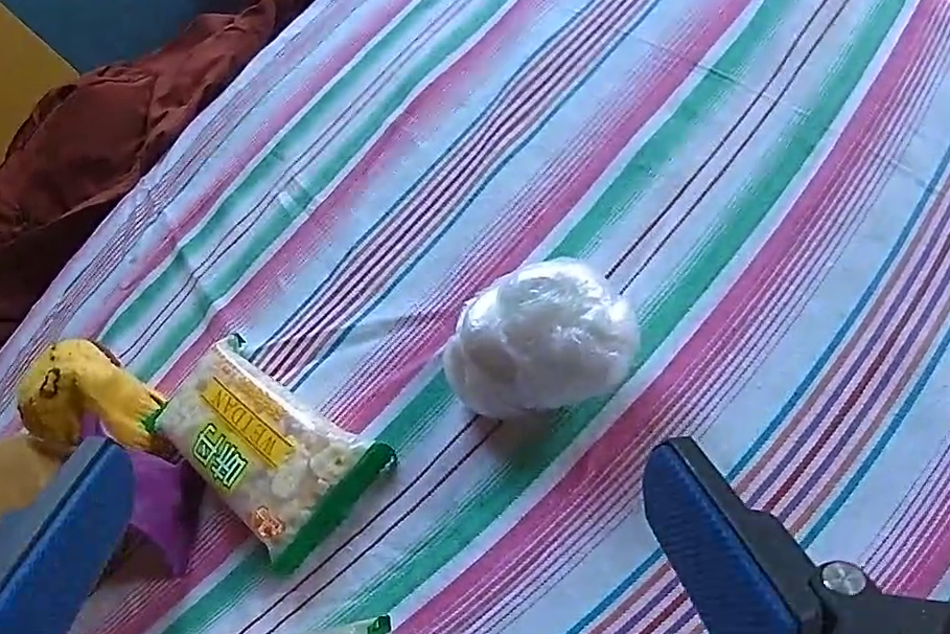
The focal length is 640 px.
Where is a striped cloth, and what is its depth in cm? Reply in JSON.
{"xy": [869, 76], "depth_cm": 18.1}
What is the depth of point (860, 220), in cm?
16.3
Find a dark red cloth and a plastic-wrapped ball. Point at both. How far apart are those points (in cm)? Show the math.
Dark red cloth: pixel (96, 133), depth ≈ 49.8 cm
Plastic-wrapped ball: pixel (549, 336), depth ≈ 17.1 cm
Offset in the image plane ≈ 31.6 cm
Depth offset = 49.8 − 17.1 = 32.7 cm
Distance = √(offset in the image plane² + depth offset²) = √(31.6² + 32.7²) = 45.5 cm
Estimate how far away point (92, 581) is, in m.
0.087
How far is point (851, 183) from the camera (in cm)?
17.0
